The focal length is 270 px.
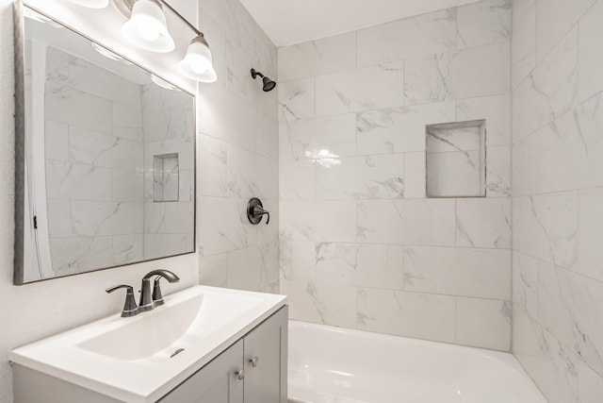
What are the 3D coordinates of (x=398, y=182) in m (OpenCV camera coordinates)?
(0.68, -0.13, 1.93)

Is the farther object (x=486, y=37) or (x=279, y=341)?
(x=486, y=37)

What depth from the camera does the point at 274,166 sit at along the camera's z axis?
7.23 ft

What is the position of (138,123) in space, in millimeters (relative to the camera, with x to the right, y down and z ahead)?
(-674, -322, 1130)

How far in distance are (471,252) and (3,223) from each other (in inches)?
85.9

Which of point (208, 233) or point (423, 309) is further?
point (423, 309)

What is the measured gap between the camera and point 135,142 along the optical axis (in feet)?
3.65

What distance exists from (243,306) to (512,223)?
1653 millimetres

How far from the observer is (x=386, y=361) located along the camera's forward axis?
1893mm

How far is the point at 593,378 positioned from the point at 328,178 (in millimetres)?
1628

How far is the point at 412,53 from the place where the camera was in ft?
6.25

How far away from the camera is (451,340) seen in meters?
1.83

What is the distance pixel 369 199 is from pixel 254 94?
112cm

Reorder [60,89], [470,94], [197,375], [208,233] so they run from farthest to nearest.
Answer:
[470,94]
[208,233]
[60,89]
[197,375]

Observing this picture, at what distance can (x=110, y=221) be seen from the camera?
102cm

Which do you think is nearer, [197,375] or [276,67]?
[197,375]

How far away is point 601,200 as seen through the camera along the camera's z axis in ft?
3.00

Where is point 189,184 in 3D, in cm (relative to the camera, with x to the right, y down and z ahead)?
(-56, -8, 137)

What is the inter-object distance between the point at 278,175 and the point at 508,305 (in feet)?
5.91

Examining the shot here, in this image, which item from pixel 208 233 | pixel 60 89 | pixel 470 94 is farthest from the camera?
pixel 470 94

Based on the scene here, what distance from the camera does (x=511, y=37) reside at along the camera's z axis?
1694mm

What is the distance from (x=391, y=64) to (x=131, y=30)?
1.62 meters

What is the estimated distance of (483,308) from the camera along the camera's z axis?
5.75 ft
